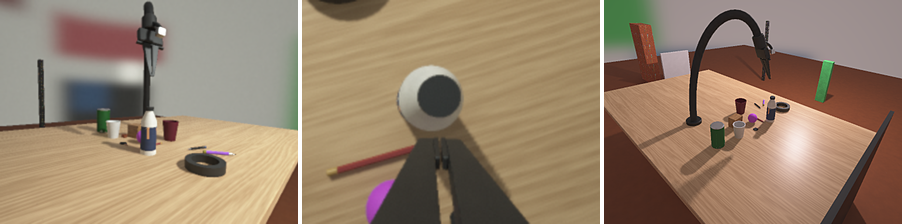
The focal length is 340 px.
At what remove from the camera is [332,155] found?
14.98 inches

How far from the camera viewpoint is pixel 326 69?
0.377 m

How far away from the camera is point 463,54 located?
1.330ft

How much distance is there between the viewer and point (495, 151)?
414 millimetres
